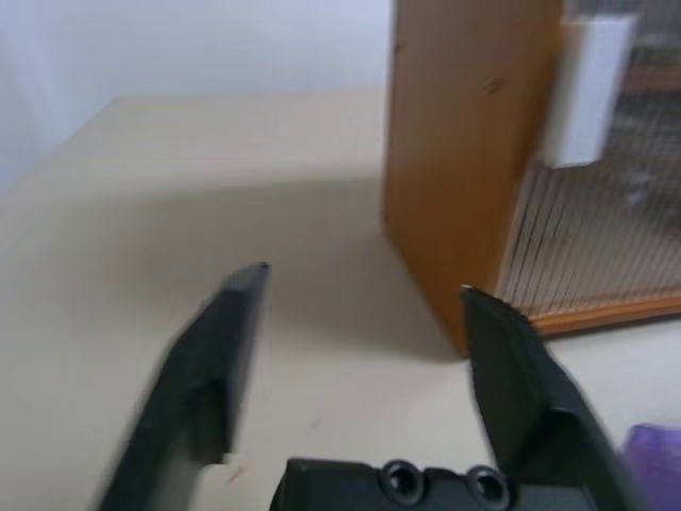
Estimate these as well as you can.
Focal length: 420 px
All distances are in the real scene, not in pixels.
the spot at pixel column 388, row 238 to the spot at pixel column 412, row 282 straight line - 5.1 centimeters
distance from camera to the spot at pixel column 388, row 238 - 30.1 centimeters
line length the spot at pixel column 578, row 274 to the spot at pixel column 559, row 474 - 14.5 centimeters
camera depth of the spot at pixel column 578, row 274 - 19.4 centimeters
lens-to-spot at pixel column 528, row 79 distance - 13.6 centimeters
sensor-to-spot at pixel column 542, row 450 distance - 7.4 centimeters
